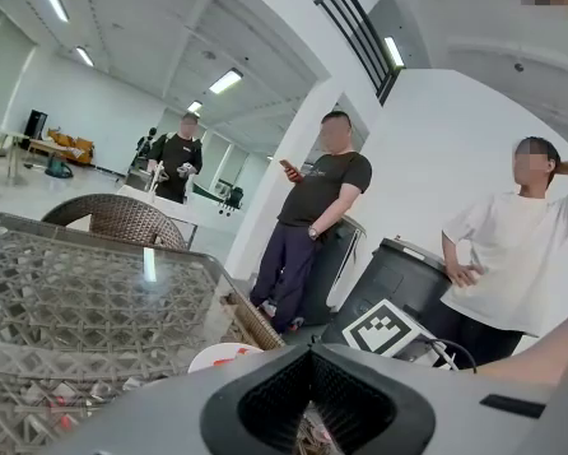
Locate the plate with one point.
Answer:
(223, 360)

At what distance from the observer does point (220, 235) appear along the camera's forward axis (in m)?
4.376

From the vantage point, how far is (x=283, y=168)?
5.807ft

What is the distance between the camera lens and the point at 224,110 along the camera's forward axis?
4039mm

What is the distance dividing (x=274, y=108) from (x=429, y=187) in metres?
2.871

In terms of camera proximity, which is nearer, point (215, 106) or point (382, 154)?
point (382, 154)

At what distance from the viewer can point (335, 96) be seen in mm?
1779

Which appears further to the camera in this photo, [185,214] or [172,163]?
[172,163]

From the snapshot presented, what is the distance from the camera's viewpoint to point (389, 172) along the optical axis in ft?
6.351

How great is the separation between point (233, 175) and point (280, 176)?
4773 mm

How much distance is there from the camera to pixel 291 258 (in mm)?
1091

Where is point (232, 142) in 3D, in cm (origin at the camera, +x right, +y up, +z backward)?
(-156.9, 258.0, -562.9)

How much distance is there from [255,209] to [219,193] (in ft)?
14.994

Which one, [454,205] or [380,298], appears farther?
[454,205]

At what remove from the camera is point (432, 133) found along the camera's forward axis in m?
1.666

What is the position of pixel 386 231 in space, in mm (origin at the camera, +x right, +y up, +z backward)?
(1036, -21, -1785)

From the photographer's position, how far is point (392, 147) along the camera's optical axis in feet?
6.500

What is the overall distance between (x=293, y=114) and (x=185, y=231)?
2.755m
